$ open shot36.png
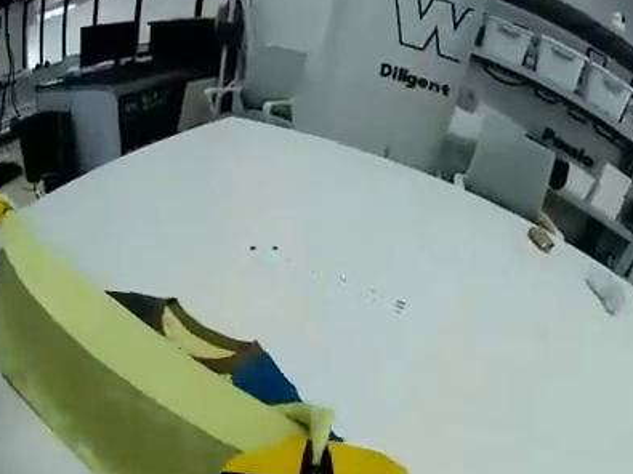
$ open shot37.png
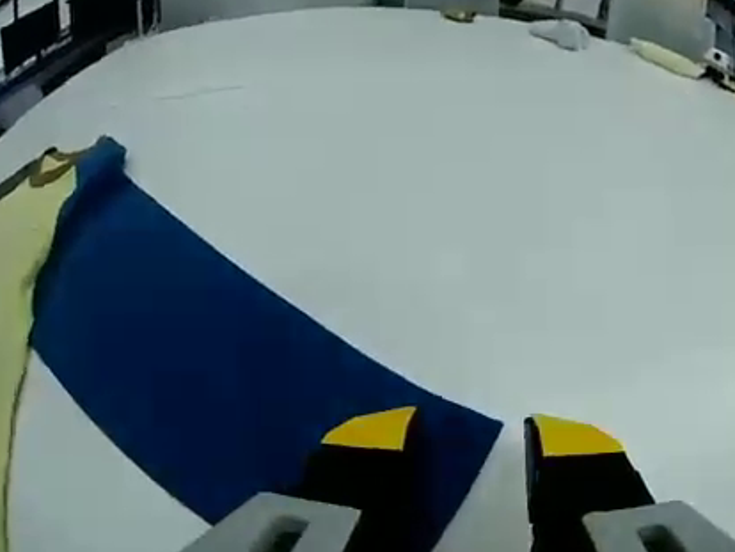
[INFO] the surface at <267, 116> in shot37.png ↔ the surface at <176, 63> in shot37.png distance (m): 0.4
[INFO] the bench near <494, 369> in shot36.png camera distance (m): 0.4
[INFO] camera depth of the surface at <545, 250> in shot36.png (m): 0.7
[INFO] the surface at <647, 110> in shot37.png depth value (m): 0.4
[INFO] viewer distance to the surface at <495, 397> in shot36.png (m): 0.3
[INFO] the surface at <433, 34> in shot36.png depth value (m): 2.0
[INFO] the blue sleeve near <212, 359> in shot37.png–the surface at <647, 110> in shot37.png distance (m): 0.5
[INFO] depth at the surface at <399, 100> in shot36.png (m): 2.4
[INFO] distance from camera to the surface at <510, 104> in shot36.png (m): 2.0
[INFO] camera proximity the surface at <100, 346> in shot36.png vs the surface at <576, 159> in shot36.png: surface at <100, 346> in shot36.png
